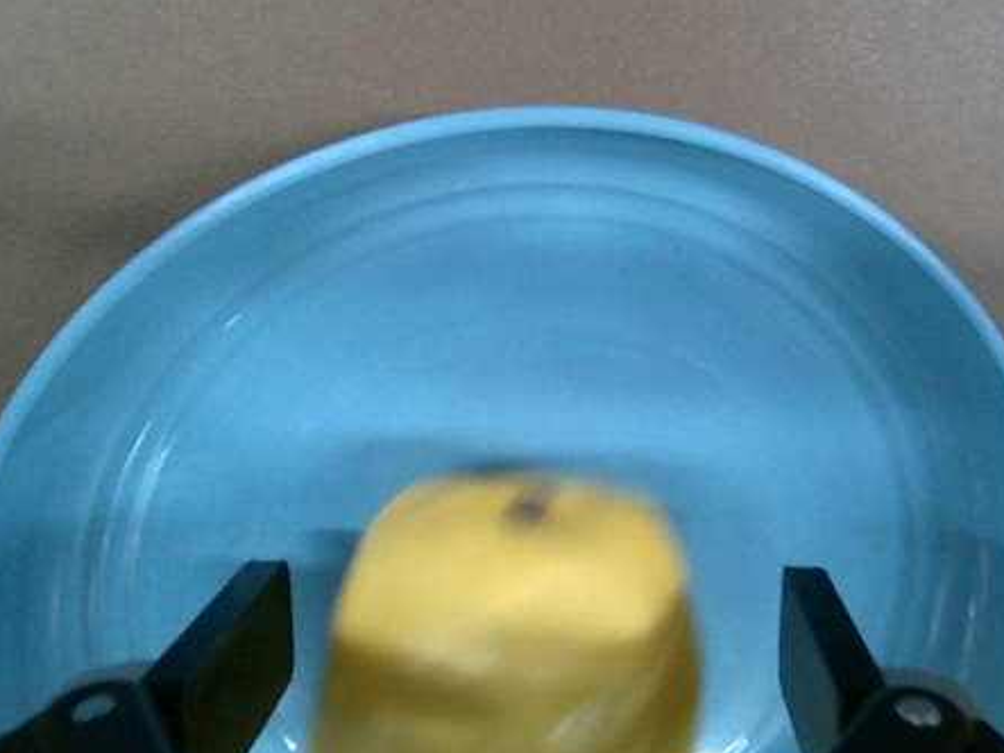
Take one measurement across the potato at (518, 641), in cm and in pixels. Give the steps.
True span ≈ 6.3 cm
Opposite edges: (329, 641), (696, 641)
Span in pixels = 696 − 329 = 367 px
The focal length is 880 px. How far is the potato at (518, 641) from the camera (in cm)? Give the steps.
Depth = focal length × true span ÷ span in pixels = 880 × 6.3 ÷ 367 = 15.1 cm
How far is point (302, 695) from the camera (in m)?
0.163
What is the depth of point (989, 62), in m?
0.167
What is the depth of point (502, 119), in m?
0.142
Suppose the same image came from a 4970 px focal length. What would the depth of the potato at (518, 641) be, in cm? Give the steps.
Depth = focal length × true span ÷ span in pixels = 4970 × 6.3 ÷ 367 = 85.3 cm
